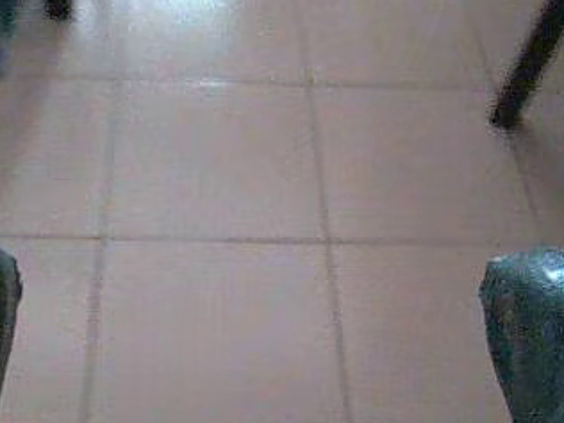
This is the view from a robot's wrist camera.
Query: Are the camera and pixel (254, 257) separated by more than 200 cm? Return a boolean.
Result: False
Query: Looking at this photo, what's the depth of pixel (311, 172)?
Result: Maybe 99.3 cm.
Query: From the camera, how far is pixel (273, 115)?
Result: Approximately 105.3 cm.
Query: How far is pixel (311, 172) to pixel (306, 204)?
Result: approx 5.5 cm
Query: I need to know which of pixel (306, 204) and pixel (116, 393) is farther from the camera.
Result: Pixel (306, 204) is deeper.
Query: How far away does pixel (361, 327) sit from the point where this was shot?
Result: 86.3 cm from the camera.
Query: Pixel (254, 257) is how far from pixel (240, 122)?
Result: Close to 23.0 cm.
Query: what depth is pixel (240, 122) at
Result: 103.8 cm.
